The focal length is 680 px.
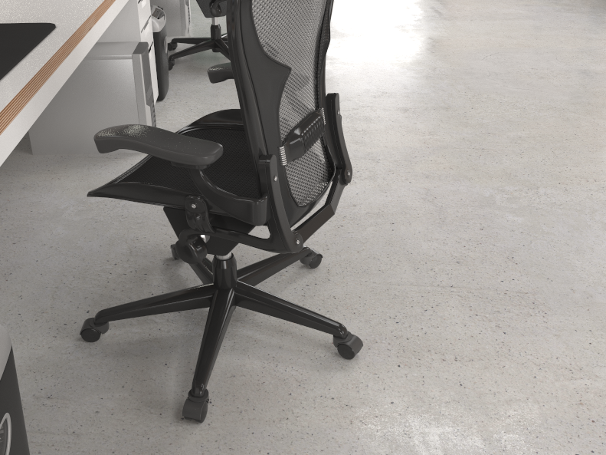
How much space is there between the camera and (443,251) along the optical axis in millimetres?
2348

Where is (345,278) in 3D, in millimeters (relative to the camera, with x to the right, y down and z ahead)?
(135, 164, 2199)

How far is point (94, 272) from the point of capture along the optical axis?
2219 mm

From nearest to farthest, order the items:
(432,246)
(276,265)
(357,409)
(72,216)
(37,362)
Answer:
(357,409) < (37,362) < (276,265) < (432,246) < (72,216)

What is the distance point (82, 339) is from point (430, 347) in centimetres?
98

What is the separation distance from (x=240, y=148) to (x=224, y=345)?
0.55 metres

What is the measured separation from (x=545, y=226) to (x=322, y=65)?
4.08 ft

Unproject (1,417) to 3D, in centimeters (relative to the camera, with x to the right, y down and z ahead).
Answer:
(-55, 34, 123)

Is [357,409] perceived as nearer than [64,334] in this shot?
Yes

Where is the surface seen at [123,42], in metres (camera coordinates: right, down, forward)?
(-0.81, -0.83, 3.01)

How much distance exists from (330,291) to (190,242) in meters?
0.61

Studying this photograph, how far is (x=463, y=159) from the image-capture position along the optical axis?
9.87 feet

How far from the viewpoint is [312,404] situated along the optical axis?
1.72m

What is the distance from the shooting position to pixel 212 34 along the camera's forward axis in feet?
14.1

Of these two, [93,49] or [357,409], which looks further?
[93,49]

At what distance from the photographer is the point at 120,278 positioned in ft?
7.18

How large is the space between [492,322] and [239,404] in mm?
789

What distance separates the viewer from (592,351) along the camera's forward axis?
191cm

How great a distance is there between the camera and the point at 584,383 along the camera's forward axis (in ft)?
5.90

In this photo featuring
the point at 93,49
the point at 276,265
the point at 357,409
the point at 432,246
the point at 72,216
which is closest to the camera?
the point at 357,409

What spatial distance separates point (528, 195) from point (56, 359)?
73.0 inches

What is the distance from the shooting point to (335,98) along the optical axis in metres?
1.77

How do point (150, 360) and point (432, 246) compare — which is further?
point (432, 246)
